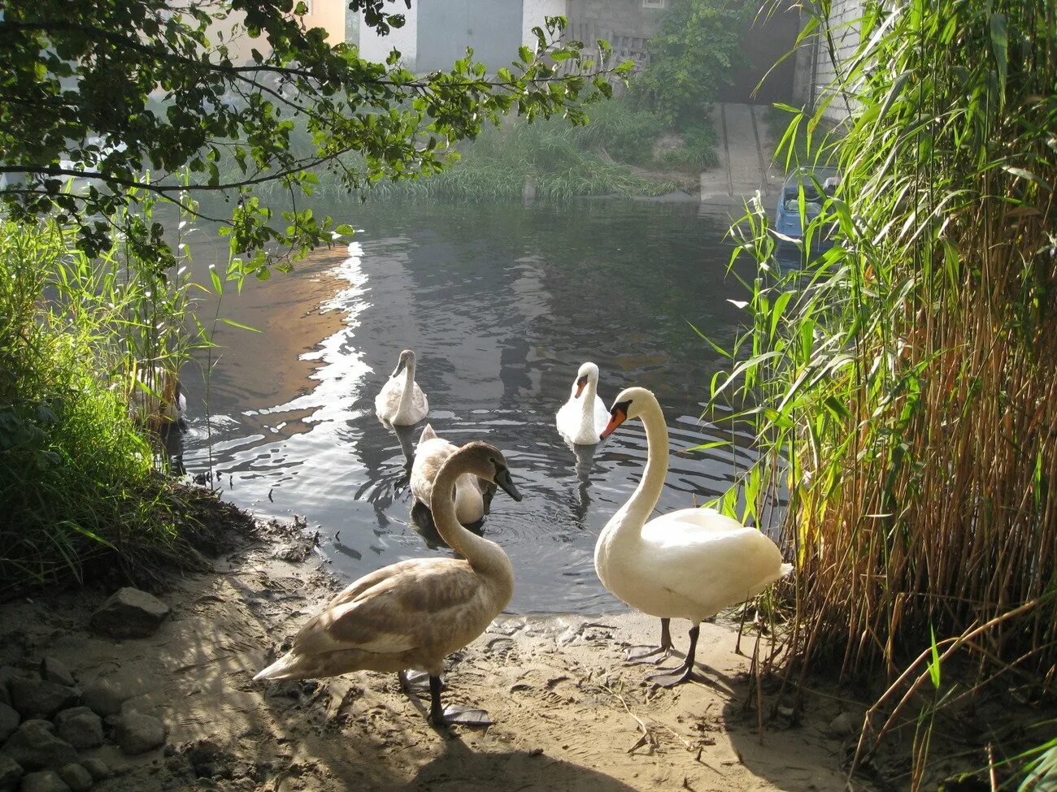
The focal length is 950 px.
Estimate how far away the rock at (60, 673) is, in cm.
363.1
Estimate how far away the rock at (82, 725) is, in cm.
337.8
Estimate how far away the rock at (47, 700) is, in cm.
345.1
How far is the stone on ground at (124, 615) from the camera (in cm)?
419.5
